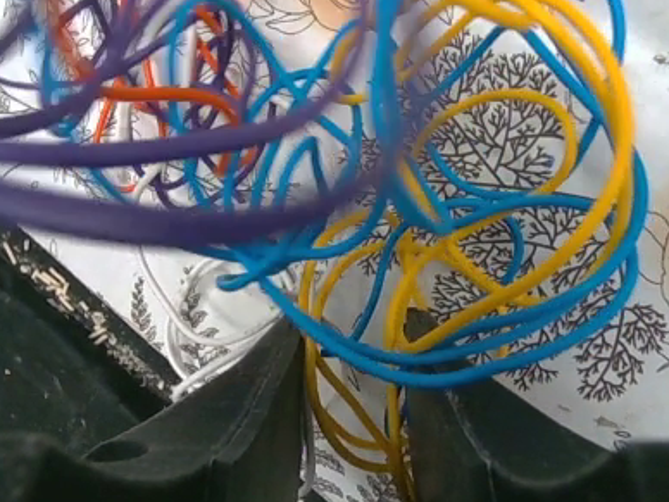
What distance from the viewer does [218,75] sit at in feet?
0.562

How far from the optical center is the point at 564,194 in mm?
136

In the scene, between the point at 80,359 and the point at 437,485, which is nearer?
the point at 437,485

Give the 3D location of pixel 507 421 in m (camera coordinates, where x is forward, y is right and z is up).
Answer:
(0.086, 0.022, -0.022)

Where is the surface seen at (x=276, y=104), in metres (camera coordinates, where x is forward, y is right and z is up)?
(0.166, -0.014, 0.036)

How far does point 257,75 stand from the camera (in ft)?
0.554

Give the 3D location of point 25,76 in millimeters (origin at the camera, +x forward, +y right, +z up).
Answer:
(215, -97, 55)

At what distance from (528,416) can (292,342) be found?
4.8 centimetres

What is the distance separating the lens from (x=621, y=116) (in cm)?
11.7

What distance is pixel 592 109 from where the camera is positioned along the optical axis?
13.1cm

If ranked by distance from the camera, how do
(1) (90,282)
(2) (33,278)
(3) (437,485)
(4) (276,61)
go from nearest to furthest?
(3) (437,485) < (4) (276,61) < (1) (90,282) < (2) (33,278)

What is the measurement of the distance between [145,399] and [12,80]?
0.360ft

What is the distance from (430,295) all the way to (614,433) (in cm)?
4.8

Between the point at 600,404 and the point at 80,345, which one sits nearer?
the point at 600,404

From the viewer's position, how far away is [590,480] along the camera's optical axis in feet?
0.128

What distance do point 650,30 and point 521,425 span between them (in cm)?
8.6

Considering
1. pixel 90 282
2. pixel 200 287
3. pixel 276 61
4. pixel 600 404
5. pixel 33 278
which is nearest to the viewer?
pixel 600 404

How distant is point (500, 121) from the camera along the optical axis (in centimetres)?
14.2

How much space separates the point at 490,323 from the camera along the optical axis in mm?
132

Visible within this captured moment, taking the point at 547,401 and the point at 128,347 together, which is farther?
the point at 128,347

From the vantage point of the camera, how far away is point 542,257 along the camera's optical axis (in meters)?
0.140

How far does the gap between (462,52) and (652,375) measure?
7.7 centimetres

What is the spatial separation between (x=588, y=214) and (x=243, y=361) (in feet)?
0.219
